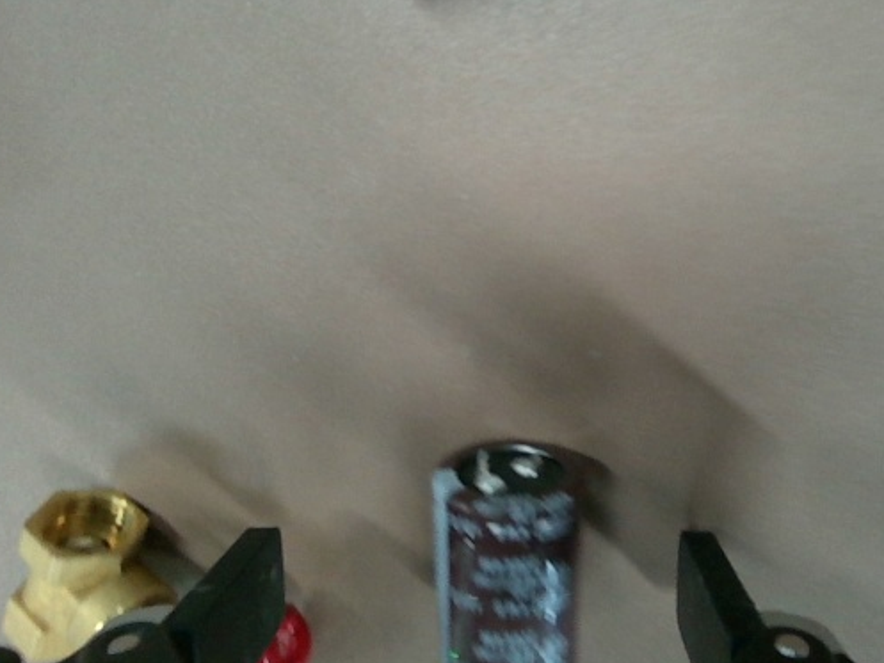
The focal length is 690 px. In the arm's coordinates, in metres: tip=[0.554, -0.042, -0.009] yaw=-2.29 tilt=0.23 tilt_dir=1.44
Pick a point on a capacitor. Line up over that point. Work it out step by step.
Capacitor: at (507, 496)
Spot straight below the gripper: (480, 570)
Gap right in the image ≈ 0.013 m
Gap up in the image ≈ 0.034 m
Image right, in the arm's axes = (cos(yaw), sin(yaw)) = (cos(-2.29), sin(-2.29)) = (-0.659, -0.752)
Image up, in the arm's axes = (-sin(yaw), cos(yaw)) = (0.752, -0.659)
Move = gap right × image right + gap up × image up = 0.013 × (-0.659, -0.752) + 0.034 × (0.752, -0.659) = (0.017, -0.032) m
Target = tip + move = (0.554, -0.042) + (0.017, -0.032) = (0.571, -0.074) m
Distance to move = √(0.017² + (-0.032)²) = 0.036 m
Lined up before moving (within 0.02 m)? 0.036 ≥ 0.02, so no
